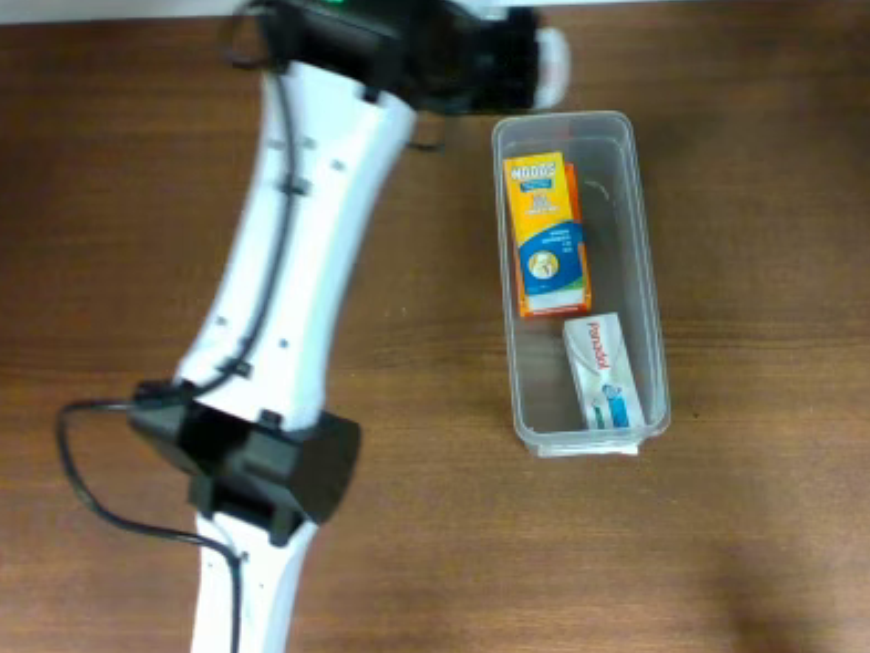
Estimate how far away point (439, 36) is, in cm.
54.7
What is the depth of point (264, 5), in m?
0.521
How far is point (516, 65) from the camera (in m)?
0.660
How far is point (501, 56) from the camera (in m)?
0.663
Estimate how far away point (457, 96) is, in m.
0.662
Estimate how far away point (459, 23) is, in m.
0.621
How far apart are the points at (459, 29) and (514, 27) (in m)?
0.055
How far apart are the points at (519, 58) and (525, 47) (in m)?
0.008
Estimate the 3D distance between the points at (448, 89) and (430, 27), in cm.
11.4
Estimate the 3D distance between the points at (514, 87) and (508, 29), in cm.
3.8
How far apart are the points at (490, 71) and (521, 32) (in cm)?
3.3
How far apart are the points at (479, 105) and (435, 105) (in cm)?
3.3
